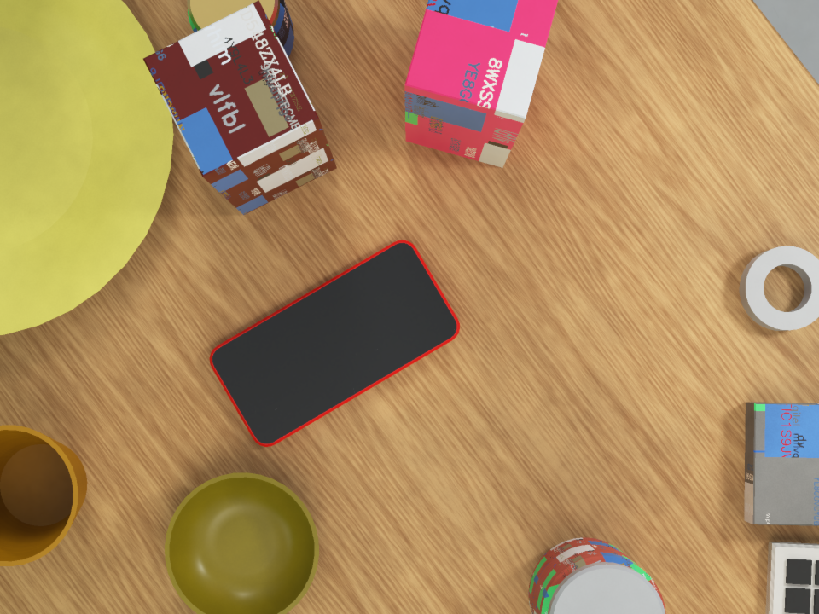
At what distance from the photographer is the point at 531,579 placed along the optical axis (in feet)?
3.28

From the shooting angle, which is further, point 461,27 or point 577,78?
point 577,78

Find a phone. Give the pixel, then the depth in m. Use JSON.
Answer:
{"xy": [334, 343], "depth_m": 1.013}

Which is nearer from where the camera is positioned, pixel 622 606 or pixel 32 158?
pixel 622 606

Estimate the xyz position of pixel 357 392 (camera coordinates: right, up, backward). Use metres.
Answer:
(-0.034, -0.057, -1.012)

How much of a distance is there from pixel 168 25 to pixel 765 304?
0.44 m

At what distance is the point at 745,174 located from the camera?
1026 millimetres

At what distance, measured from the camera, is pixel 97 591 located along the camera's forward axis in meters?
1.01

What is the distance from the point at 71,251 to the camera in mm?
1013

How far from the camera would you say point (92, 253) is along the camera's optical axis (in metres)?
1.01

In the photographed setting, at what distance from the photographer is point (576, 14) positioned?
103.0 cm

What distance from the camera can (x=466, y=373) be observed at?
1.02 metres

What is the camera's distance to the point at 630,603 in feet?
2.92

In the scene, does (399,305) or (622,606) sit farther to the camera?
(399,305)

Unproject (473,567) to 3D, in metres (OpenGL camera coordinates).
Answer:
(0.042, -0.174, -1.015)

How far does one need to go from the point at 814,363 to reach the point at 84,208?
1.640 ft

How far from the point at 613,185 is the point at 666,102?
0.07m

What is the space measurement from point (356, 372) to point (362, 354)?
0.01 m
